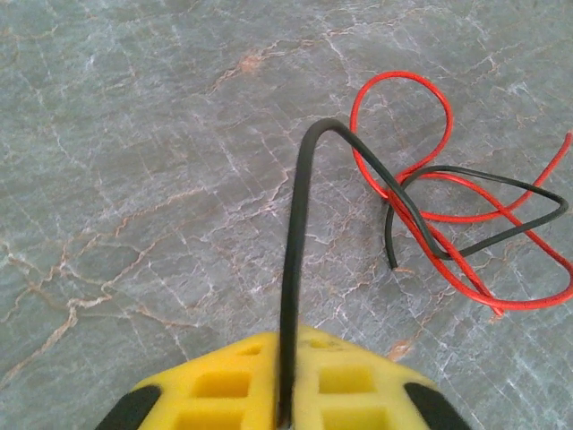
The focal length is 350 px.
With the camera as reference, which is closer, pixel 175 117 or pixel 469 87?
pixel 175 117

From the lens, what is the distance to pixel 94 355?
0.398ft

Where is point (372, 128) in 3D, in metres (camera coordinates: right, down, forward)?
(0.052, -0.051, 0.204)

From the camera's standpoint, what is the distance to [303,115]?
7.64 inches

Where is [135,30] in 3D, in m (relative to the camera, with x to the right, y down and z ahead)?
(-0.079, -0.100, 0.187)

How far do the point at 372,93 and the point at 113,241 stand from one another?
0.168 metres

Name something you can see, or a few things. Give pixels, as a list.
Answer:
- thin black wire (295,233)
- thin red wire (403,75)

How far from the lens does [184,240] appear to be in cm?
14.7

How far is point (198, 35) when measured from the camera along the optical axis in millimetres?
198

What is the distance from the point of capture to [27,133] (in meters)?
0.148

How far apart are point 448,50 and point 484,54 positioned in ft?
0.116

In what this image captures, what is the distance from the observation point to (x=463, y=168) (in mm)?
206

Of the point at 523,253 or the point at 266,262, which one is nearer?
the point at 266,262

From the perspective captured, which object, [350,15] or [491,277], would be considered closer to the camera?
[491,277]

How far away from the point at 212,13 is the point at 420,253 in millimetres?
181

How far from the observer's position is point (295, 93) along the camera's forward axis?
7.85 inches

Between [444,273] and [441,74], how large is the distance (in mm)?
163

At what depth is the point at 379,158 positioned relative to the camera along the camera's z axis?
0.196m
